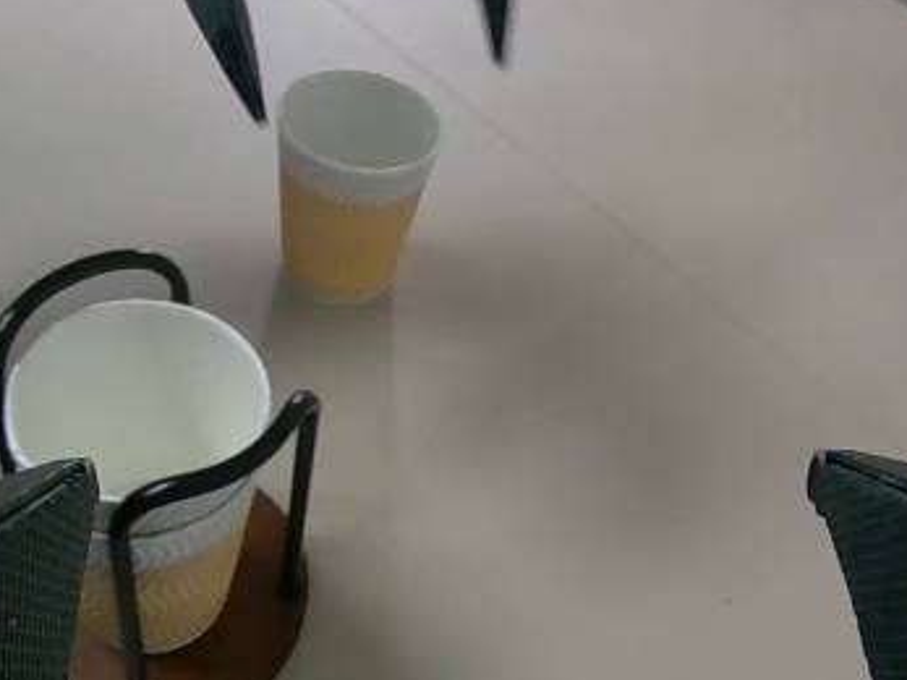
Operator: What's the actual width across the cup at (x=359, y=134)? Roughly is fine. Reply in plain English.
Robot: 59 mm or so.
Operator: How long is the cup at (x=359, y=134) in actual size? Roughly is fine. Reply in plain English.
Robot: Around 98 mm, longest side.
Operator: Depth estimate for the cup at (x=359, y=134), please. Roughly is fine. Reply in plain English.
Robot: Its depth is about 447 mm.
